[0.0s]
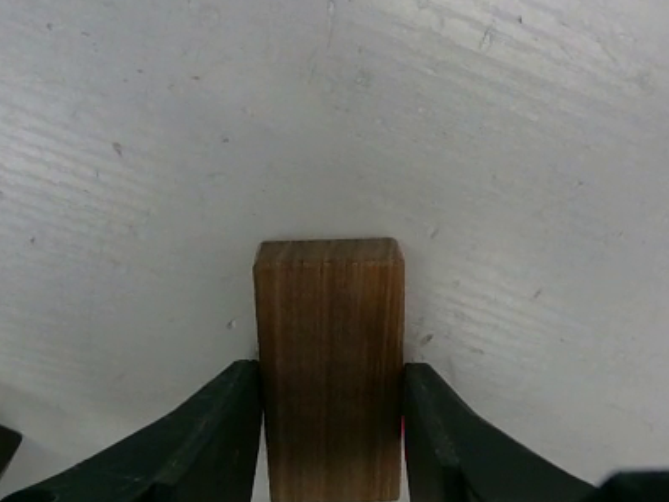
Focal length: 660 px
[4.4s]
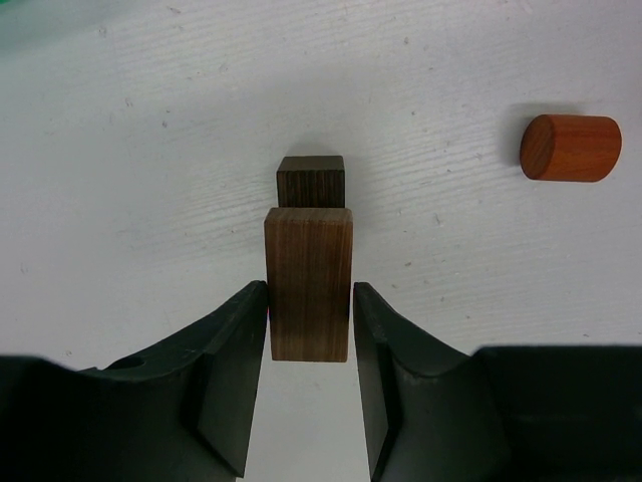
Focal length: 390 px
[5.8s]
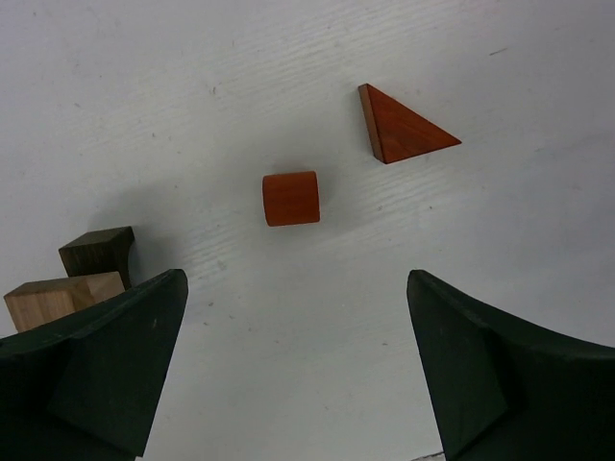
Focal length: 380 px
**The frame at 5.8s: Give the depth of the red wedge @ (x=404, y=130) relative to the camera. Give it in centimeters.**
19.1

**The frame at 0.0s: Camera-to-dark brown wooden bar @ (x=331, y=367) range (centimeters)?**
13.6

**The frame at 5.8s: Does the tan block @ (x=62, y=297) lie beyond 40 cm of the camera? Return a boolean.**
false

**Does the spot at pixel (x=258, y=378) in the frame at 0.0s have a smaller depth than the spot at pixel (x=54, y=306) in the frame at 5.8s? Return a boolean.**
true

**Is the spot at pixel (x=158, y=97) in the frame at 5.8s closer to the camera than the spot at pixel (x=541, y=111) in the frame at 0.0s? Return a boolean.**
false

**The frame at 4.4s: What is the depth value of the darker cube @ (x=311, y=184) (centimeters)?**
16.9

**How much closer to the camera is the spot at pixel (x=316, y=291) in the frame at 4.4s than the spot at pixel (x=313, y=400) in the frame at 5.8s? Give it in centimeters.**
13.5

